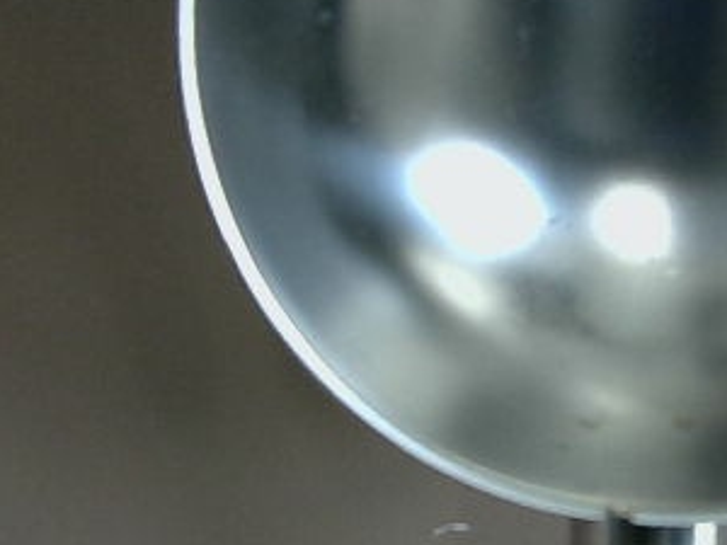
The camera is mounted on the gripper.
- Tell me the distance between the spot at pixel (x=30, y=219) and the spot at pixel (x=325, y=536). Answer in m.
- 0.065 m
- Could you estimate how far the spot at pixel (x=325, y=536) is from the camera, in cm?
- 18.0 cm
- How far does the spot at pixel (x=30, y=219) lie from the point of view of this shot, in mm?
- 165 mm
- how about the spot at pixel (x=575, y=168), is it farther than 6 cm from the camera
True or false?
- true
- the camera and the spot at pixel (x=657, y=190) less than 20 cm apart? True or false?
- true
